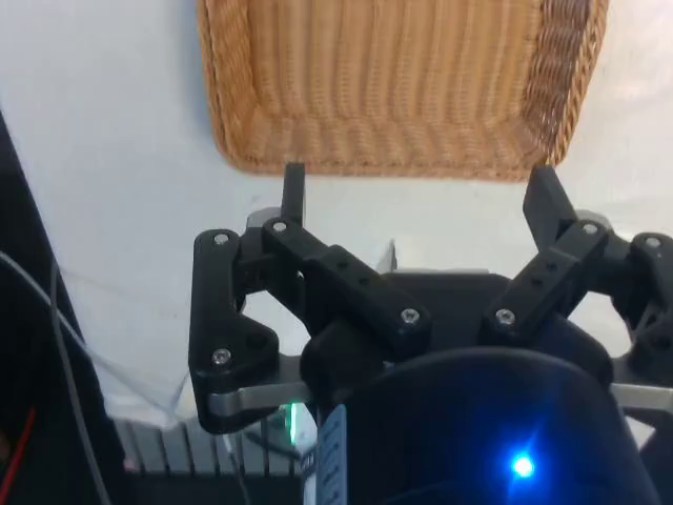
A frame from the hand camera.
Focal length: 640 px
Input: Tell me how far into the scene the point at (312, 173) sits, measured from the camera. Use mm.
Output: Around 563 mm
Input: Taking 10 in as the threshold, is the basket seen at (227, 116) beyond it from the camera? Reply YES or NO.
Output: YES
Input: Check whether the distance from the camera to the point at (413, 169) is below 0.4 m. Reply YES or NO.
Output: NO
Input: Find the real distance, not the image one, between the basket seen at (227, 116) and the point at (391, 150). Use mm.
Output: Around 149 mm
